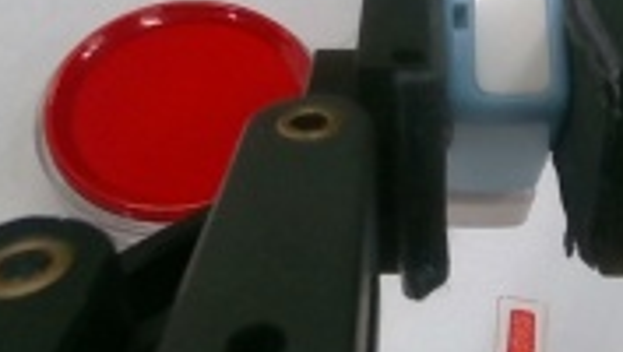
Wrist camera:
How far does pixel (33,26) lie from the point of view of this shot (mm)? 259 mm
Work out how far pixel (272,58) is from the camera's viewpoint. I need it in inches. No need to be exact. 9 in
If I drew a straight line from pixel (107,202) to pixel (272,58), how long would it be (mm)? 64 mm
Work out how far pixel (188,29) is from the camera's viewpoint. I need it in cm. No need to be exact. 24 cm
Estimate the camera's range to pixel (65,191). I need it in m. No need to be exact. 0.23 m
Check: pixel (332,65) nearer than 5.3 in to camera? Yes
